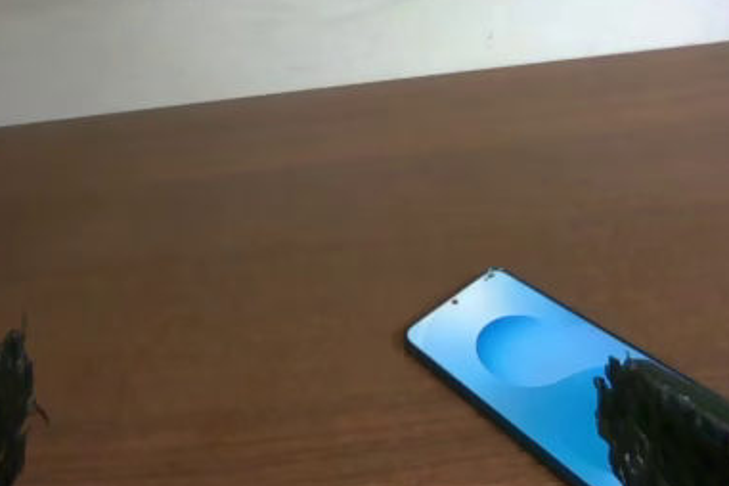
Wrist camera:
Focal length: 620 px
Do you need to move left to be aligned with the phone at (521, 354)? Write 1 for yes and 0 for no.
0
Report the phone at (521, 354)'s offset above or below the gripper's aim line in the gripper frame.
14.4 cm down
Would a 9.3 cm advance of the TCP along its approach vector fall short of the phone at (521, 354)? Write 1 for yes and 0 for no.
1
